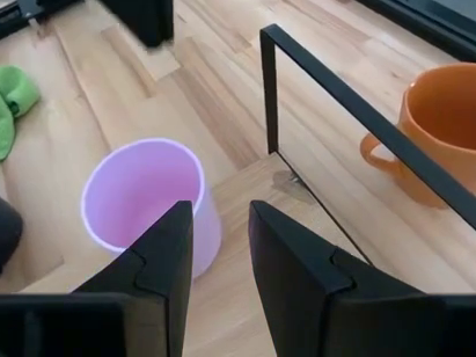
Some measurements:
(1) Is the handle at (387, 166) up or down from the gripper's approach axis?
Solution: down
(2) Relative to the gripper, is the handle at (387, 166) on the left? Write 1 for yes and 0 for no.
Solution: 0
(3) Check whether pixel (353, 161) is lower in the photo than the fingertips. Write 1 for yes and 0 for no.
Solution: 0
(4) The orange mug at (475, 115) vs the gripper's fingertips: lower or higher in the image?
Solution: higher
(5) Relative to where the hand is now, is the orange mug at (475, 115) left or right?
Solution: right
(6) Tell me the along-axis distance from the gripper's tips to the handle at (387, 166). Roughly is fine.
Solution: about 0.20 m
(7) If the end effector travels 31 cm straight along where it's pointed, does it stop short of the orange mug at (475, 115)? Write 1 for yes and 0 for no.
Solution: 0
